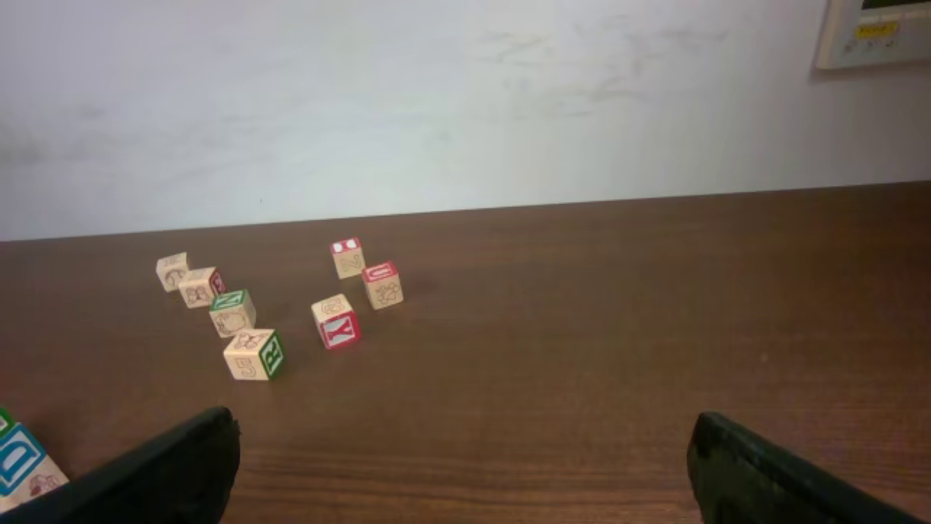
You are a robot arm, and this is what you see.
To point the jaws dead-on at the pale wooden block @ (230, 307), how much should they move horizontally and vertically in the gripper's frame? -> left: 21.0 cm, down: 14.4 cm
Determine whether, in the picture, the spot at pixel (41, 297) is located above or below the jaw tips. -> above
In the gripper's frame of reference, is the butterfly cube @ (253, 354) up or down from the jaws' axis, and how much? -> down: 14.5 cm
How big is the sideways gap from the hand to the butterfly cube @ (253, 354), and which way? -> left: 16.1 cm
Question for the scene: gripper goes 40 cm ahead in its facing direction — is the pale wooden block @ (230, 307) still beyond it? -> nope
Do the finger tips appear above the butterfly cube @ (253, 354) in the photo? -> nope
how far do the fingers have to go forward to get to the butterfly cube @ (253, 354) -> 22.6 cm
